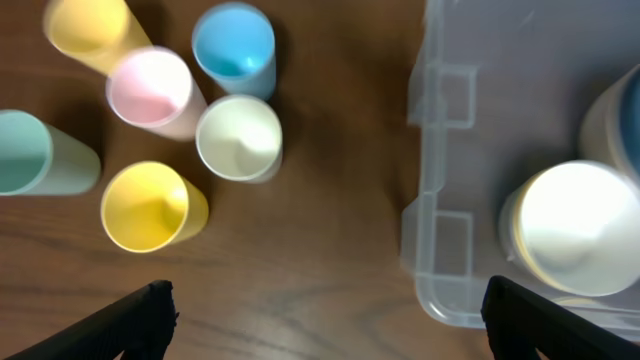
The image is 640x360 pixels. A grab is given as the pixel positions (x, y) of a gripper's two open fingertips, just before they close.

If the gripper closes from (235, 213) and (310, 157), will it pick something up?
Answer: No

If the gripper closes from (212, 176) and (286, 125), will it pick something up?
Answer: Yes

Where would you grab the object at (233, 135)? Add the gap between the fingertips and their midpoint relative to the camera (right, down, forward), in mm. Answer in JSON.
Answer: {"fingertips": [[209, 175], [281, 116]], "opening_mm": 90, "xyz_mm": [-74, -34, 315]}

